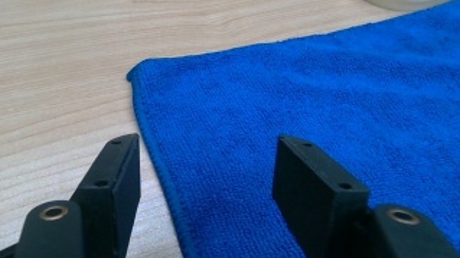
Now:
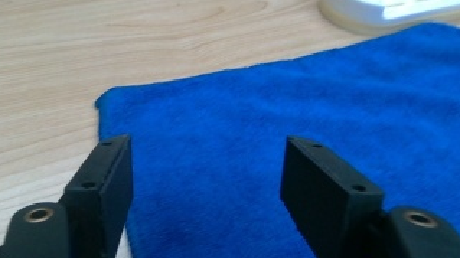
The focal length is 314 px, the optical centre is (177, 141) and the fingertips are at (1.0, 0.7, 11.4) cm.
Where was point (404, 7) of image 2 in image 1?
out of view
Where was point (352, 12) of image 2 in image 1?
out of view
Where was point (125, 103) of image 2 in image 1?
[159, 75]
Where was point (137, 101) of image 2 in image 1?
[170, 73]
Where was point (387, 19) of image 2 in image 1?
out of view
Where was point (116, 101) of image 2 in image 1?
[149, 72]
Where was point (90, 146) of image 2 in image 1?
[122, 117]
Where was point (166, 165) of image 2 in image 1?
[204, 135]
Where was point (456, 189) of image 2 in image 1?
out of view
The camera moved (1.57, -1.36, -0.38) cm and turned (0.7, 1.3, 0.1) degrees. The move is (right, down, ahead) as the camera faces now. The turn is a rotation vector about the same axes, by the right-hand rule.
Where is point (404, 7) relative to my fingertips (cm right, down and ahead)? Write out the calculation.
In image 1: out of view, so can't triangulate
Depth by eye ≈ 25.2 cm
Right of the camera ≈ 18.4 cm
Down from the camera ≈ -10.9 cm
Offset = (right, down, depth) - fingertips = (18.4, -10.9, 25.2) - (1.0, 0.7, 11.4) = (17.4, -11.6, 13.8) cm
Would closing now pinch that exact spot? no
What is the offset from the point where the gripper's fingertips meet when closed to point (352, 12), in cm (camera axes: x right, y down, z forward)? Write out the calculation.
In image 1: out of view, so can't triangulate
Depth by eye ≈ 24.6 cm
Right of the camera ≈ 13.8 cm
Down from the camera ≈ -10.3 cm
Offset = (right, down, depth) - fingertips = (13.8, -10.3, 24.6) - (1.0, 0.7, 11.4) = (12.8, -11.0, 13.2) cm
Would closing now pinch that exact spot? no
